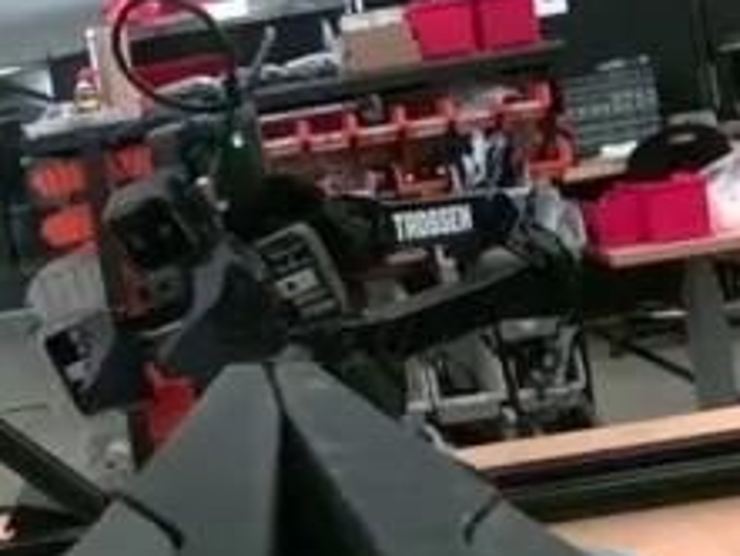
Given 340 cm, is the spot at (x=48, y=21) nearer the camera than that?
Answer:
no
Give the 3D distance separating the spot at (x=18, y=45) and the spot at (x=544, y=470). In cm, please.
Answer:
The distance is about 453.7 cm.
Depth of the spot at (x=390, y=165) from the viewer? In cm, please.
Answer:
That's 236.1 cm.
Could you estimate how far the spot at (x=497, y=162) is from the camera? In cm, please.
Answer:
The spot at (x=497, y=162) sits about 227.8 cm away.
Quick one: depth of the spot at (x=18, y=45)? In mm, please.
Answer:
Roughly 4814 mm.
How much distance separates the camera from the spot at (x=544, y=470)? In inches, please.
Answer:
It's roughly 31.7 in from the lens.
